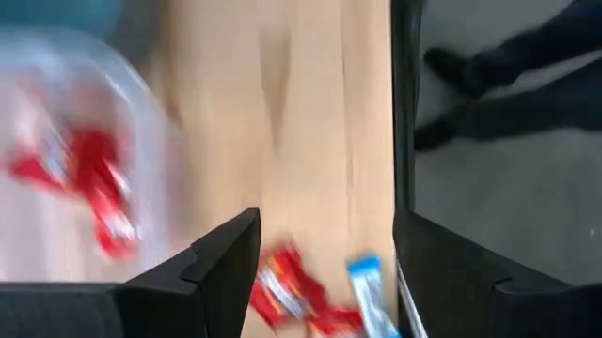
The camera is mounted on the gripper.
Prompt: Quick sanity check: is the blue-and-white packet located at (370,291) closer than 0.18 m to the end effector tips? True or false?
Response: False.

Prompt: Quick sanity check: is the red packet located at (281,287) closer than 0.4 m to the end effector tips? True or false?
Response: True.

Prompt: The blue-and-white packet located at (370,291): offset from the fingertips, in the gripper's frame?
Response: Right by 0.061 m; down by 0.174 m; forward by 0.163 m.

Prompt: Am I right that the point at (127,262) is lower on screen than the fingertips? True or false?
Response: True.

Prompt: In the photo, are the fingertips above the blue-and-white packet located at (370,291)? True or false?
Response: True.

